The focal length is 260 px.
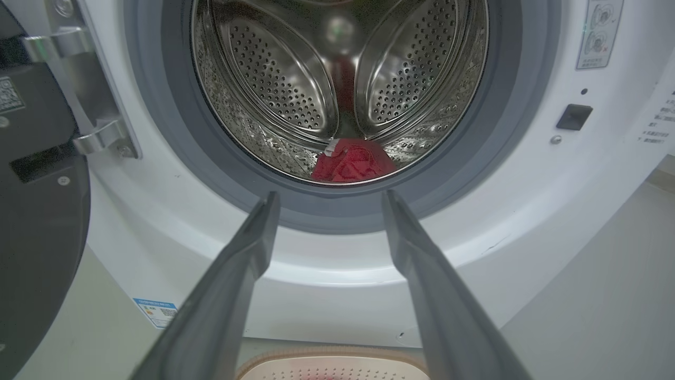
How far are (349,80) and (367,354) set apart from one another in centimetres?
55.1

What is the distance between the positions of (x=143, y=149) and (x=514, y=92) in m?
0.344

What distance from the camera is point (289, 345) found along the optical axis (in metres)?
0.472

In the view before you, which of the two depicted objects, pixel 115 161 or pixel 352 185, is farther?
pixel 352 185

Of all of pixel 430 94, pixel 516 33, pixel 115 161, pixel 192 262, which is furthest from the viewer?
pixel 430 94

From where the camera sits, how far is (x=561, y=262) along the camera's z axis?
310 mm

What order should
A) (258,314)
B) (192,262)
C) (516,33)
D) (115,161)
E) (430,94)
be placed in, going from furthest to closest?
(430,94)
(258,314)
(192,262)
(115,161)
(516,33)

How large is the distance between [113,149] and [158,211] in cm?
8.3

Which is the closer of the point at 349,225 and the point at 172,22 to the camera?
the point at 172,22

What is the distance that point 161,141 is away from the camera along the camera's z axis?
24.9cm

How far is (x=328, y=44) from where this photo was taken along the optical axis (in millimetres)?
571

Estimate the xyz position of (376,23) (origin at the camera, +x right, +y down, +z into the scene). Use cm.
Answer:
(8.3, -34.1, 54.9)

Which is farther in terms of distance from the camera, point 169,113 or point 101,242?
point 101,242

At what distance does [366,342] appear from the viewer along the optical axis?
45.9 cm

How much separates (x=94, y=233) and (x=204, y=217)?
0.137 m

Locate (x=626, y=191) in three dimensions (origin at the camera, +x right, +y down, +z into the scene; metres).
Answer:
(0.283, 0.008, 0.241)

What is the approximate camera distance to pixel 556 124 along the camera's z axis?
0.732 ft

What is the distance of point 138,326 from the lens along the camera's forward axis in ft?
1.616

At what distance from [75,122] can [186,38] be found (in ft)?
0.387

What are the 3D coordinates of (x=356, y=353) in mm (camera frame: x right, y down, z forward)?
(27, 238, 359)

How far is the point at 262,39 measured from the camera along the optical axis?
0.559m

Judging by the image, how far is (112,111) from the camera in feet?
0.743

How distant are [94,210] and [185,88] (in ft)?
0.583
